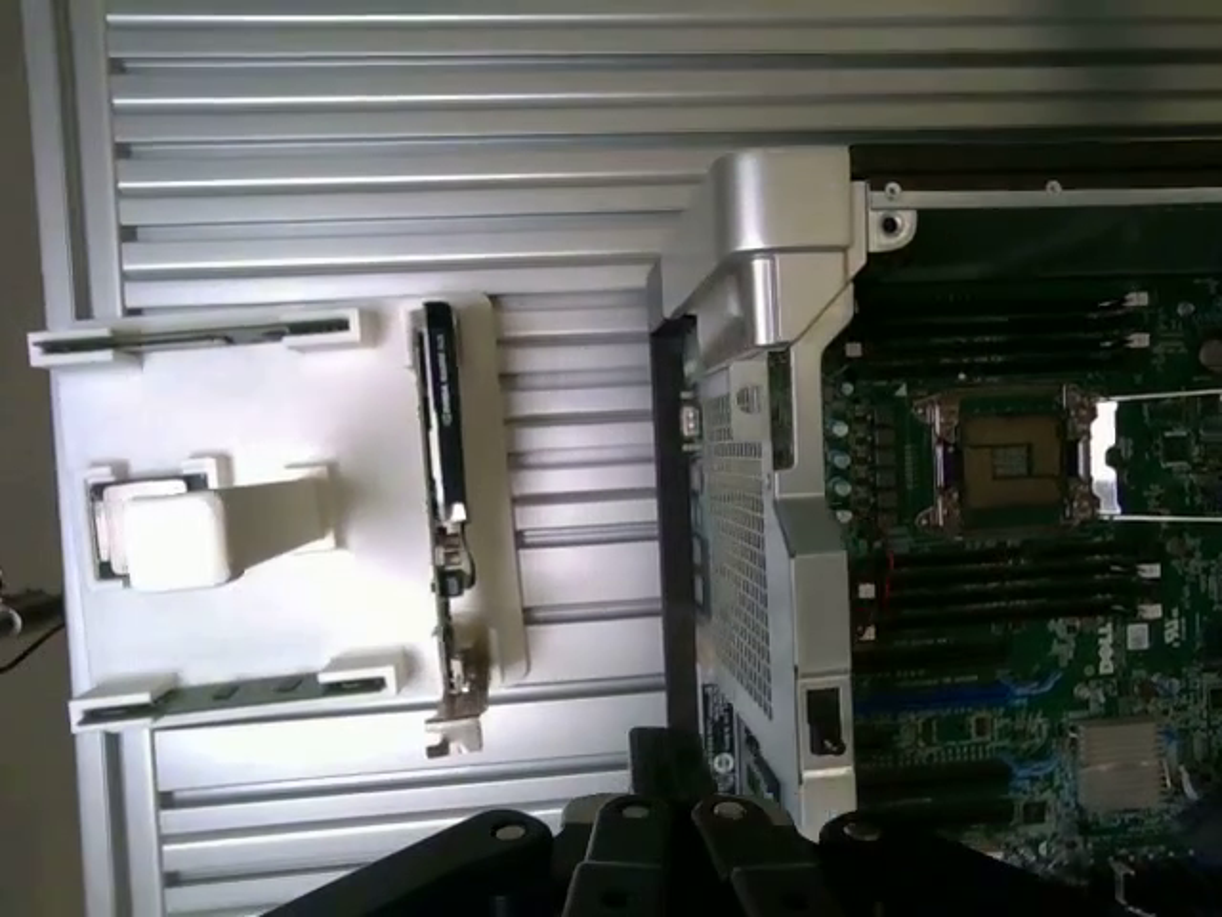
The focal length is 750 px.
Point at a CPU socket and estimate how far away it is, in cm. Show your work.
Pixel: (1012, 449)
Opposite edges: (932, 463), (1086, 458)
Size in the image = √((1086 - 932)² + (463 - 458)²) = 154 px
Actual size ≈ 8.0 cm
Distance = focal length · actual size / size in the image = 750 · 8.0 / 154 = 39.0 cm
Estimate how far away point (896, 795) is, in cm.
37.9
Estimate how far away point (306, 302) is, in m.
0.372
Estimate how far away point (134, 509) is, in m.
0.219
